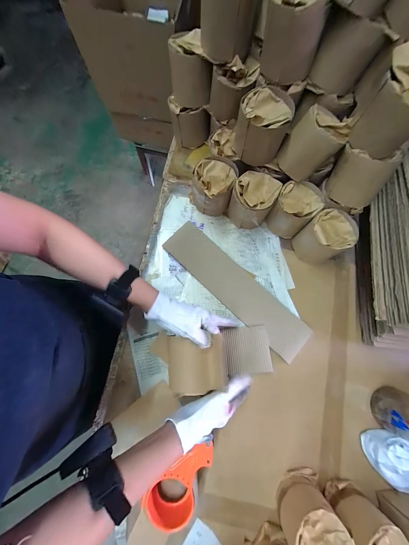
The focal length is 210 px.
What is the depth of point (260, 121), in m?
0.40
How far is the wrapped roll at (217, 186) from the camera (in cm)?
50.5
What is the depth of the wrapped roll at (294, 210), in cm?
50.0
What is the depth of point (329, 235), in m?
0.44
